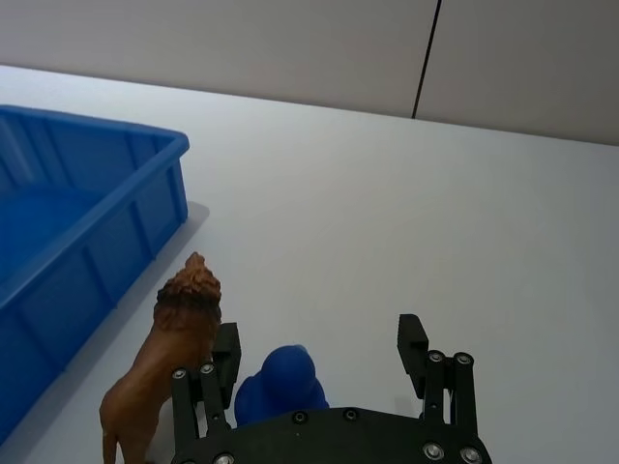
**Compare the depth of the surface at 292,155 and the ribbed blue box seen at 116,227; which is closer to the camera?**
ribbed blue box seen at 116,227

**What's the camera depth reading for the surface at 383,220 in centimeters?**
34.5

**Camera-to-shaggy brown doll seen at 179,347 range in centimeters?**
17.7

